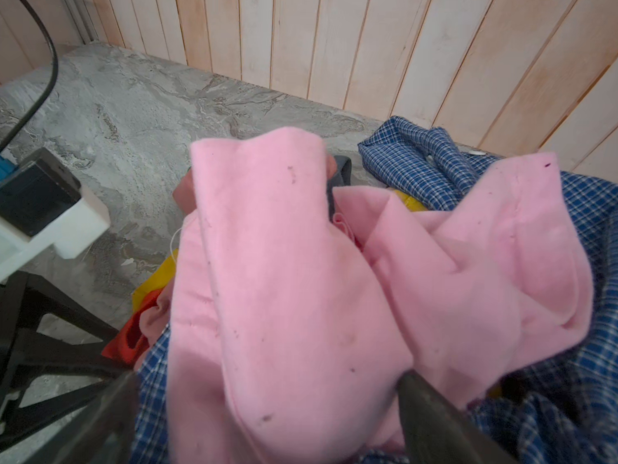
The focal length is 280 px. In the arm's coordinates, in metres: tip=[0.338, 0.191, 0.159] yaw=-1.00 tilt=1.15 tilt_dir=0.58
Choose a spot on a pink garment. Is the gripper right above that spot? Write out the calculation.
Pink garment: at (304, 318)
Where the gripper would land: (265, 385)
Offset right in the image ≈ 0.012 m
Offset up in the image ≈ 0.014 m
Image right, in the arm's axes = (cos(yaw), sin(yaw)) = (cos(-1.00), sin(-1.00)) = (0.540, -0.841)
Image up, in the arm's axes = (-sin(yaw), cos(yaw)) = (0.841, 0.540)
Move = offset right × image right + offset up × image up = 0.012 × (0.540, -0.841) + 0.014 × (0.841, 0.540) = (0.018, -0.003) m
Goal = tip + move = (0.338, 0.191) + (0.018, -0.003) = (0.356, 0.188) m
Distance to move = √(0.018² + (-0.003)²) = 0.018 m
Lined up (within 0.02 m)? 0.018 < 0.02, so yes
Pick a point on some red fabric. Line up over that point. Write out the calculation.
Red fabric: at (128, 345)
Where the gripper would land: (265, 385)
Offset right in the image ≈ -0.096 m
Offset up in the image ≈ 0.041 m
Image right, in the arm's axes = (cos(yaw), sin(yaw)) = (cos(-1.00), sin(-1.00)) = (0.540, -0.841)
Image up, in the arm's axes = (-sin(yaw), cos(yaw)) = (0.841, 0.540)
Move = offset right × image right + offset up × image up = -0.096 × (0.540, -0.841) + 0.041 × (0.841, 0.540) = (-0.017, 0.103) m
Goal = tip + move = (0.338, 0.191) + (-0.017, 0.103) = (0.321, 0.294) m
Distance to move = √((-0.017)² + 0.103²) = 0.104 m
Lined up before the move (within 0.02 m)? 0.104 ≥ 0.02, so no
